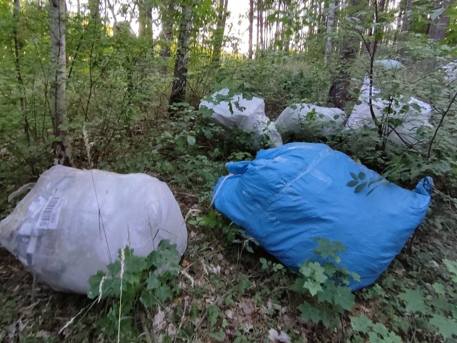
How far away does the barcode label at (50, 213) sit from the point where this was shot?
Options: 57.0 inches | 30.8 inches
57.0 inches
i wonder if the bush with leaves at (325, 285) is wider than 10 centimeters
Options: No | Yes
Yes
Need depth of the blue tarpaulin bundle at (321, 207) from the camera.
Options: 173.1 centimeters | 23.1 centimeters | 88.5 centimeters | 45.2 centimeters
173.1 centimeters
